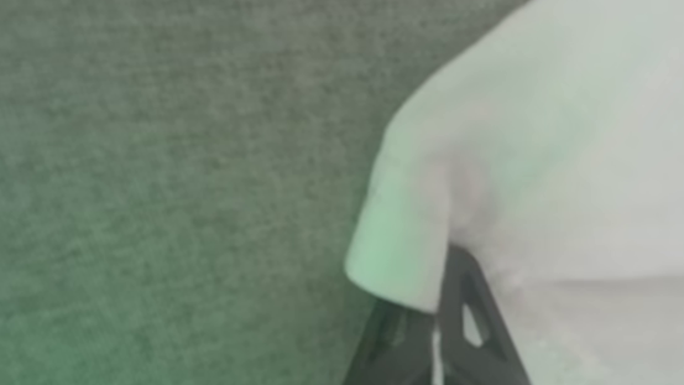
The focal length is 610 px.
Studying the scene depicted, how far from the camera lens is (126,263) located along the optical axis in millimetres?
94

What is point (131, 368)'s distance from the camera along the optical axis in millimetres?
99

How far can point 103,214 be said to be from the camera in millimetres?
91

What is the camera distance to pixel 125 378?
3.93 inches

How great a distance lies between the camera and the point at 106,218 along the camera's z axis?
9.1 centimetres

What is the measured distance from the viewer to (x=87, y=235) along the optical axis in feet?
0.301

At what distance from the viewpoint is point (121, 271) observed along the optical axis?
0.309ft

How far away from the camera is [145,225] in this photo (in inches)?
3.63

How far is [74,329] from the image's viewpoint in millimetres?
96
